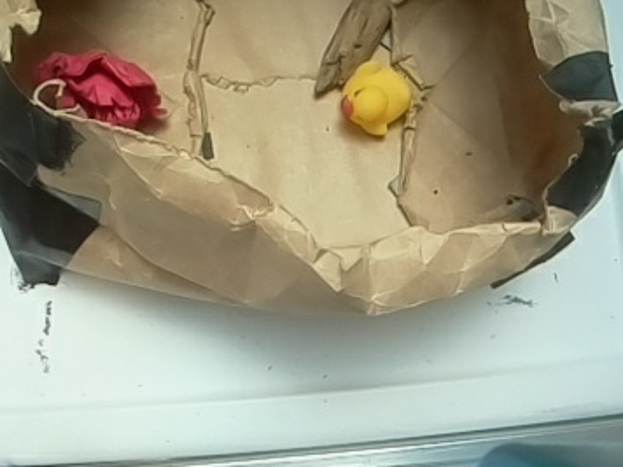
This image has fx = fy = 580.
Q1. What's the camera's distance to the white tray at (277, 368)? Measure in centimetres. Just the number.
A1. 28.2

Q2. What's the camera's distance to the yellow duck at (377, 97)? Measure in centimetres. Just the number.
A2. 29.1

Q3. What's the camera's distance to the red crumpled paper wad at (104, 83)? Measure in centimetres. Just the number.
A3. 25.9

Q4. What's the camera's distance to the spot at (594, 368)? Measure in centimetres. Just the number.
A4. 29.8

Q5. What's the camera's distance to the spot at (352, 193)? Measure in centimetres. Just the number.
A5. 30.4

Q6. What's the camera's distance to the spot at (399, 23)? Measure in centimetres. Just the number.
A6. 31.9

